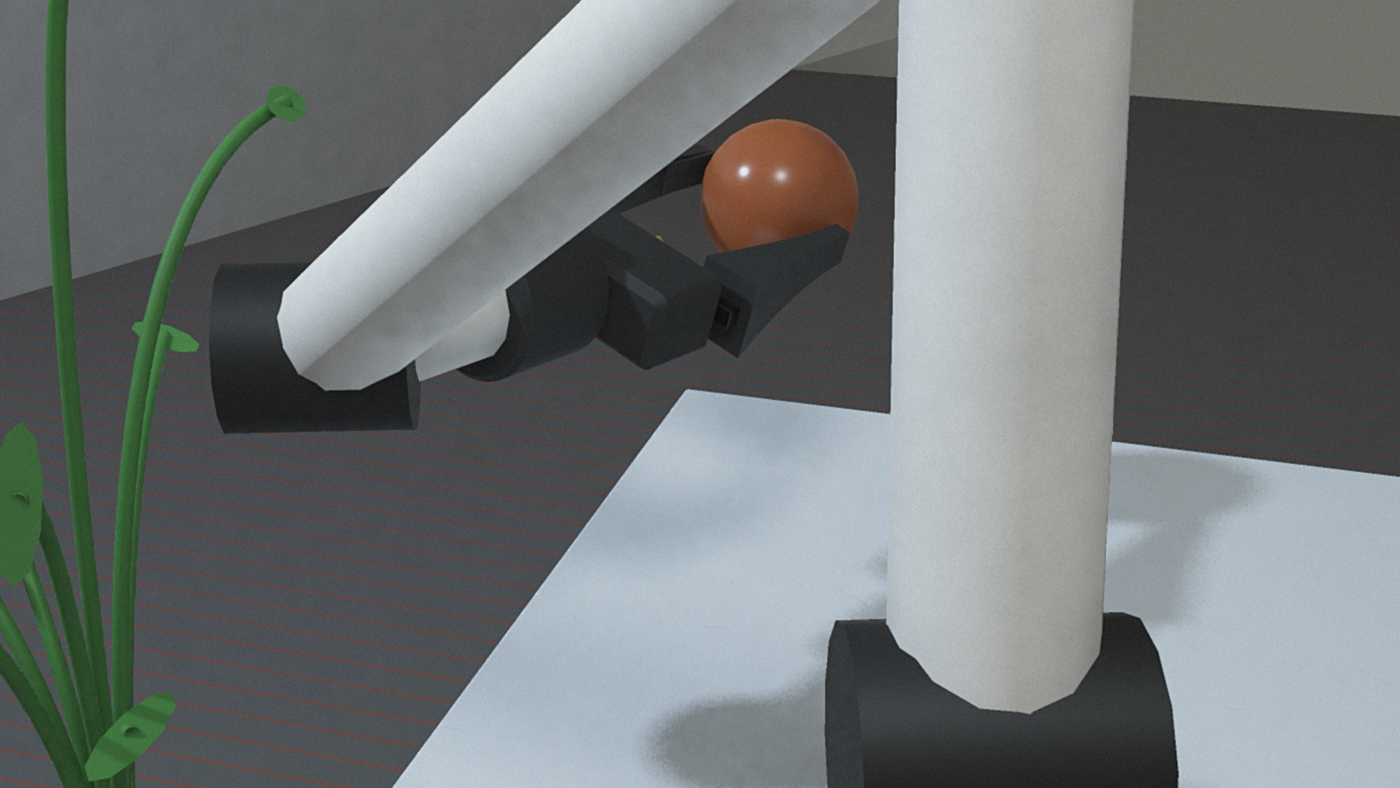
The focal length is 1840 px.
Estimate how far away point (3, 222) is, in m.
3.071
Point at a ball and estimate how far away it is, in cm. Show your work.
Position in the image: (776, 185)
Edge pixels: (700, 193), (852, 169)
Apparent size = √((852 − 700)² + (193 − 169)²) = 154 px
Physical size ≈ 6.8 cm
Depth = focal length × physical size / apparent size = 1840 × 6.8 / 154 = 81.2 cm
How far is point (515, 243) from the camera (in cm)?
51.2
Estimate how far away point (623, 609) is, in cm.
82.7
